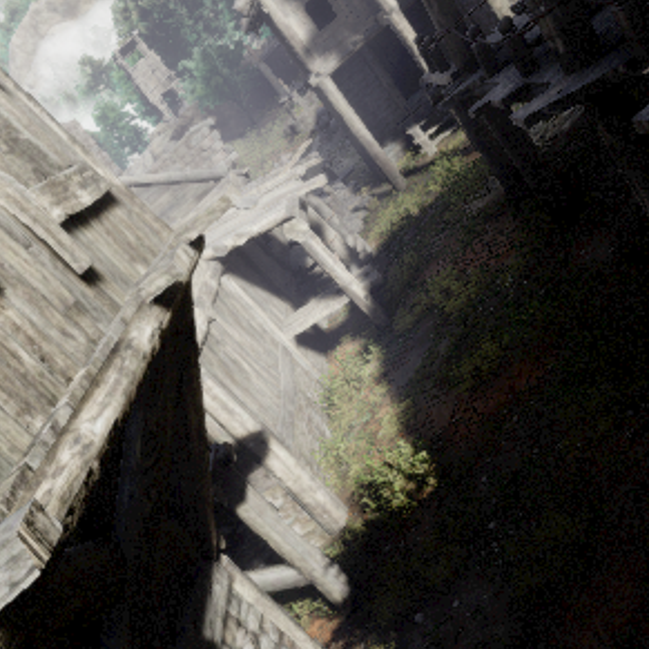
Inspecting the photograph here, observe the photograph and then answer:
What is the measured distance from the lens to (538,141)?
57.0 ft

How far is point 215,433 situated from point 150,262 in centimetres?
710

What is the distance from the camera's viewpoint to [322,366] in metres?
18.3

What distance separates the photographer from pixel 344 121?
24.8m

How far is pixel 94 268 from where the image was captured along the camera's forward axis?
464cm

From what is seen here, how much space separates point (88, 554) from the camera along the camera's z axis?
4.09 meters

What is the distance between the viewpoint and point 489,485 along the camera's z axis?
983cm

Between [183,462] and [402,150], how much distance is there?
799 inches

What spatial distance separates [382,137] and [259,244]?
7.01m

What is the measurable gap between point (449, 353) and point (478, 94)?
4.71 m

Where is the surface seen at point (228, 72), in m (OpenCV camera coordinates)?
(-6.84, -17.68, 48.65)

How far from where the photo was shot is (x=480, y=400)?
11603 mm

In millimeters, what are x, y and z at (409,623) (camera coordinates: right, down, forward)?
(1023, 3810, 9558)

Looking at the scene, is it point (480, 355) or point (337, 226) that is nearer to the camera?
point (480, 355)

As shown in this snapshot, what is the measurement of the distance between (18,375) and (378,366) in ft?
43.1

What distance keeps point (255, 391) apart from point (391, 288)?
581 centimetres

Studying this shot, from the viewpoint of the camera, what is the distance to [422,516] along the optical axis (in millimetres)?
10834

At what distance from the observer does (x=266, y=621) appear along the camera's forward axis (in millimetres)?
7786

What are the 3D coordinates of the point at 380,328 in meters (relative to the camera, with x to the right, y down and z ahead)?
(1.22, 0.07, 17.11)
